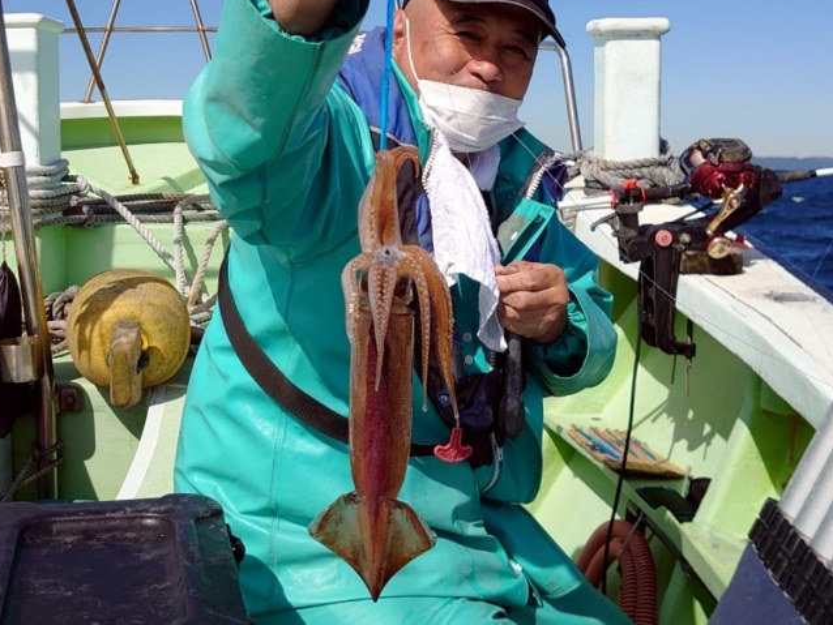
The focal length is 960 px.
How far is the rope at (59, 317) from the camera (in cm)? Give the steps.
Edges: (70, 285), (57, 353)
Physical size ≈ 35.7 cm
Size in the image = √((70 − 57)² + (353 − 285)²) = 69 px
Depth = focal length × physical size / size in the image = 960 × 35.7 / 69 = 496.7 cm
